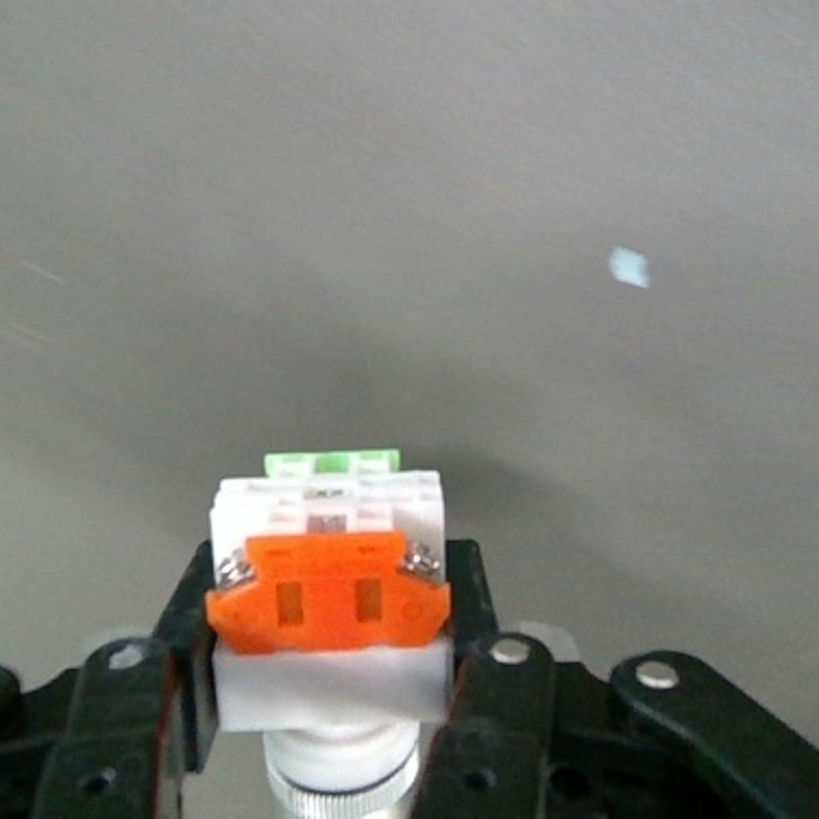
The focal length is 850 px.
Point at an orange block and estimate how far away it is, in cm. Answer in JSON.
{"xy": [332, 591], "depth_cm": 12.7}
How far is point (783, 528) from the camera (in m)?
0.173
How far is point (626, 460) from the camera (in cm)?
17.8
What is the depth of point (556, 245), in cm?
16.9
